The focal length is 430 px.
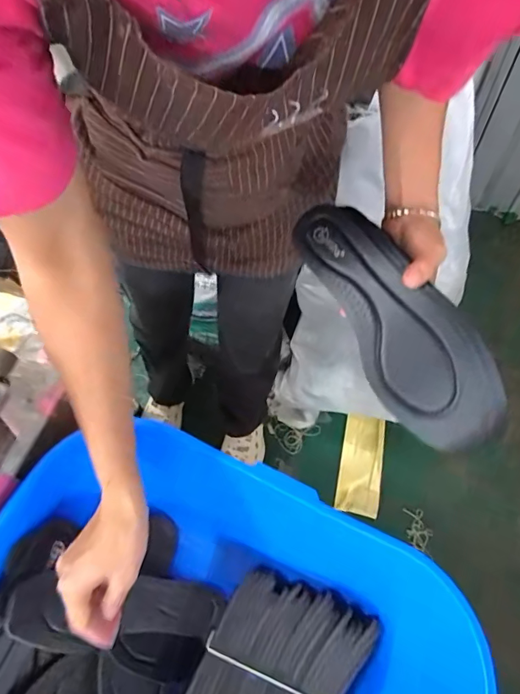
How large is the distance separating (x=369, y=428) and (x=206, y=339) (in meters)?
0.526

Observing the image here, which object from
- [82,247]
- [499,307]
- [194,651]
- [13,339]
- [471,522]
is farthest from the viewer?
[499,307]

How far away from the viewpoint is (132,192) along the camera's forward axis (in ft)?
1.724

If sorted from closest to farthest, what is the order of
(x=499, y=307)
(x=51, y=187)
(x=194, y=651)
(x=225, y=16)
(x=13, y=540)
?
(x=225, y=16), (x=51, y=187), (x=13, y=540), (x=194, y=651), (x=499, y=307)

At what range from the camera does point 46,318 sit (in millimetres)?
318

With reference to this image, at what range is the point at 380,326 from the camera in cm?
37.4

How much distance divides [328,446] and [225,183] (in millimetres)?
905

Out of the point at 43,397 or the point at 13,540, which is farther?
the point at 43,397

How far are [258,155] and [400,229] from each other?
0.547 ft

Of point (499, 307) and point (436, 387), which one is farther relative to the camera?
point (499, 307)

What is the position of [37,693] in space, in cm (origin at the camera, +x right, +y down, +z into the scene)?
(-23.4, 36.4, 44.9)

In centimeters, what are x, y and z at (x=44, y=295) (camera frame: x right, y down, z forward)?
(-15.9, -3.8, 31.5)

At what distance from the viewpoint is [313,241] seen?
40.6cm

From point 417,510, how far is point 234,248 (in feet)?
2.916

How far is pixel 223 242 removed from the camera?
1.893 feet

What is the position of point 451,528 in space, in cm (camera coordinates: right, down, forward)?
(50.6, 47.9, 112.8)

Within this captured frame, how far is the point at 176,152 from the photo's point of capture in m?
0.432

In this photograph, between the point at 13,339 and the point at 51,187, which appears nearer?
the point at 51,187

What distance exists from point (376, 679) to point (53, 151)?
613 millimetres

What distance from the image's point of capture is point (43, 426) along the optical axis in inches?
20.34

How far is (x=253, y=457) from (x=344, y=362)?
0.348m

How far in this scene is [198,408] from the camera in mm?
1262

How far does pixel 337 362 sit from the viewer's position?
112.2 centimetres
